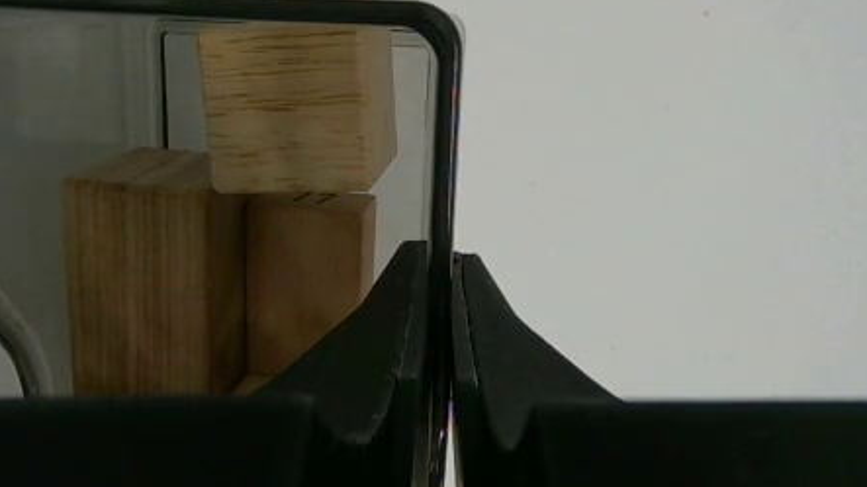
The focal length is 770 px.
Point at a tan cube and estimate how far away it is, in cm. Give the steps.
Location: (298, 96)
Edge pixels: (297, 24), (297, 192)
Apparent size = 192 - 24 = 168 px
Real size ~ 2.6 cm
Distance = focal length * real size / apparent size = 770 * 2.6 / 168 = 11.9 cm
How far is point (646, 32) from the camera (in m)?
0.320
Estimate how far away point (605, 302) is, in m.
0.325
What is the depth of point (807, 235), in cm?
40.5
